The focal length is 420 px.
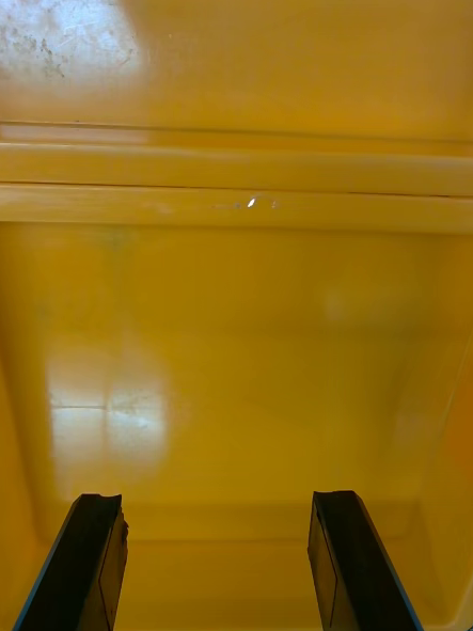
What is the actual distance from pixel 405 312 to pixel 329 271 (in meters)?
0.057

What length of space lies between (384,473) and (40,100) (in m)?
0.330

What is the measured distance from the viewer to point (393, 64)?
0.205m

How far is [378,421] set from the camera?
0.298 m

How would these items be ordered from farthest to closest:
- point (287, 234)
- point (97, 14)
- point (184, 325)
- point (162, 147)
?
1. point (184, 325)
2. point (287, 234)
3. point (97, 14)
4. point (162, 147)

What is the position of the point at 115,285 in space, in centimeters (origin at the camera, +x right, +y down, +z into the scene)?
(-7.1, -1.7, 24.3)

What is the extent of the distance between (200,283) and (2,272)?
0.114 metres

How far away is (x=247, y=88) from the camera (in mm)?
205

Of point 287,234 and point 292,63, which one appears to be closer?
point 292,63

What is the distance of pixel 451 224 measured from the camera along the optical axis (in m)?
0.174

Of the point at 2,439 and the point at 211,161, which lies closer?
the point at 211,161

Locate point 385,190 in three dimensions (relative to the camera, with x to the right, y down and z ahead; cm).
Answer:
(5.9, -5.0, 16.8)

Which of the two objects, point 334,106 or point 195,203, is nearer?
point 195,203

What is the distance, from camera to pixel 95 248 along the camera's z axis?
233 millimetres

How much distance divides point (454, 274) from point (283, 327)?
10.7 centimetres

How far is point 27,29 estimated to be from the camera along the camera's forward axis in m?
0.189

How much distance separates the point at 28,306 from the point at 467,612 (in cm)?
35.1

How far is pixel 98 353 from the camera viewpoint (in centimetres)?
26.2

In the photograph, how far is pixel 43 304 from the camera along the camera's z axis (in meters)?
0.246

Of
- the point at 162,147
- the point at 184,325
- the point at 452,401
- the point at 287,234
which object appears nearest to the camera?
the point at 162,147

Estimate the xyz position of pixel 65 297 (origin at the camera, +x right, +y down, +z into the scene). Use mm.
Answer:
(-101, -11, 245)

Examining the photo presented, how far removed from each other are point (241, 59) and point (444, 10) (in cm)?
9.8

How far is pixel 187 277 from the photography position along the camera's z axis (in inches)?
9.61
